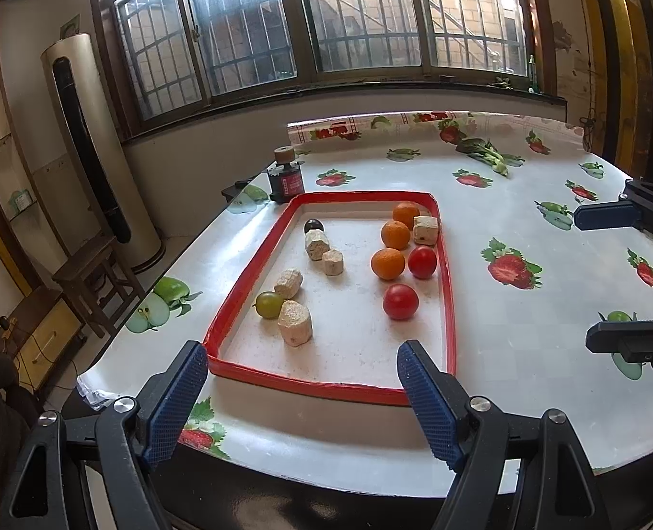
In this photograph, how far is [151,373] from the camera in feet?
0.778

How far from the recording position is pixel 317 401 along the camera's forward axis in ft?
0.689

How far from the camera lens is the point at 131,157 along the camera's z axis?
5.536 feet

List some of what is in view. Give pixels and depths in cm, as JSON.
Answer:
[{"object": "pale cubic cork-like block", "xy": [425, 230], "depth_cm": 33.0}, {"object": "shallow red-rimmed rectangular tray", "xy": [448, 286], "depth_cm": 25.7}, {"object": "white fruit-printed oilcloth", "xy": [507, 219], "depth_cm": 37.4}, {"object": "small green grape-like fruit", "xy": [269, 304], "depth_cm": 27.6}, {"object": "dark purple round fruit", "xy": [314, 225], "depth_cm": 37.6}, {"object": "cork stopper", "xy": [285, 155], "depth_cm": 46.1}]

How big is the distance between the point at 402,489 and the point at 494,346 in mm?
145

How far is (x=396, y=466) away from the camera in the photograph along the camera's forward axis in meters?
0.160

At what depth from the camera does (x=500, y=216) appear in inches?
15.03

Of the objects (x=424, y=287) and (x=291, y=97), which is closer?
(x=424, y=287)

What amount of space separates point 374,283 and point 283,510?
22.9 cm

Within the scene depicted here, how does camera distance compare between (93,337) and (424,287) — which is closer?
(424,287)

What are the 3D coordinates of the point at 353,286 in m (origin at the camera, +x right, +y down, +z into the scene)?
(0.028, 0.023, 0.308)

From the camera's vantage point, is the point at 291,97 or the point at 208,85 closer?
the point at 291,97

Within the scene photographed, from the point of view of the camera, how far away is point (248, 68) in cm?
146.0

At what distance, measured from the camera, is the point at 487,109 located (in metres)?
1.160

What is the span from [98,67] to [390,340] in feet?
7.538

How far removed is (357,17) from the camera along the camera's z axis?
3.863ft

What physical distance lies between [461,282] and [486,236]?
0.104m

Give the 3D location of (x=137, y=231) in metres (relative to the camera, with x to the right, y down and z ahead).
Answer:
(-1.279, -0.230, 1.711)
